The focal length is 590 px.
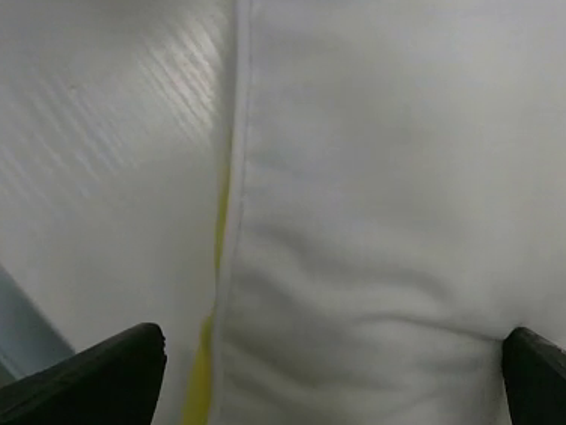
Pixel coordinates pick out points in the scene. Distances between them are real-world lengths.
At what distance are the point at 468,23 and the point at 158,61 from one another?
9.7 centimetres

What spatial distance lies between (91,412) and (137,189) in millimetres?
96

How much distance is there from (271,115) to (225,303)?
0.153ft

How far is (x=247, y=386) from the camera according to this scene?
0.480ft

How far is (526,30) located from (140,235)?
129 millimetres

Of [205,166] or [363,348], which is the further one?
[205,166]

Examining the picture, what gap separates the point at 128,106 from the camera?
0.193 meters

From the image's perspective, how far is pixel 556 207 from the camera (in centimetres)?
14.4

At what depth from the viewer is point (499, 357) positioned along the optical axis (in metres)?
0.146

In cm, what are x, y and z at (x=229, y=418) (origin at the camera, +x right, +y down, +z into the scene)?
(-1.3, 5.2, 14.7)

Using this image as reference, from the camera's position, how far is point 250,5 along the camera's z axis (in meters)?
0.147

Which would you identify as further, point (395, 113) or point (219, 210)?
point (219, 210)

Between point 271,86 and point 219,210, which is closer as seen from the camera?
point 271,86

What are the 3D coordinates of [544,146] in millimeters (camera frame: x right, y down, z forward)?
(66, -17, 145)

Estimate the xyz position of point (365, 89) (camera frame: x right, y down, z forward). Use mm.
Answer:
(20, -29, 143)

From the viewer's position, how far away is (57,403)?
0.099 metres

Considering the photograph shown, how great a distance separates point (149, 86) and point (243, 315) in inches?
3.41

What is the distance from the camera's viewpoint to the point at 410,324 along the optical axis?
142 mm

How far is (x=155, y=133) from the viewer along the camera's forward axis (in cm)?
19.5

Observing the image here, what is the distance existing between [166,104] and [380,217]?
0.284 ft

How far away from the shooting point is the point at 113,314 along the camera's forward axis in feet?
0.652
